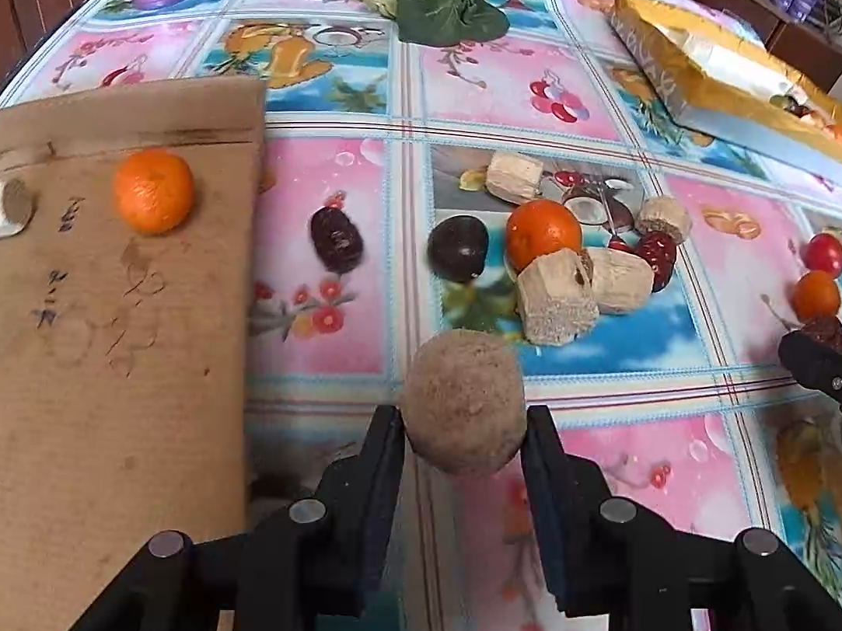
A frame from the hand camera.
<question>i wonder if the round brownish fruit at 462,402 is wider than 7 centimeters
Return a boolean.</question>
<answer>False</answer>
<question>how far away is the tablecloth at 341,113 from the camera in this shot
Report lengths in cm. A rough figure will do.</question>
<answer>Roughly 24 centimeters</answer>
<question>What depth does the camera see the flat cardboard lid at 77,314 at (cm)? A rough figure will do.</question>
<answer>Roughly 14 centimeters</answer>
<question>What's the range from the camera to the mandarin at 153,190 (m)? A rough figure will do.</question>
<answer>Roughly 0.16 meters</answer>
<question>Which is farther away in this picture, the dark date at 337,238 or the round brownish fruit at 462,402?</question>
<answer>The dark date</answer>
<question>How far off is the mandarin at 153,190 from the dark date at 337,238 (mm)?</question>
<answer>Roughly 79 millimeters</answer>
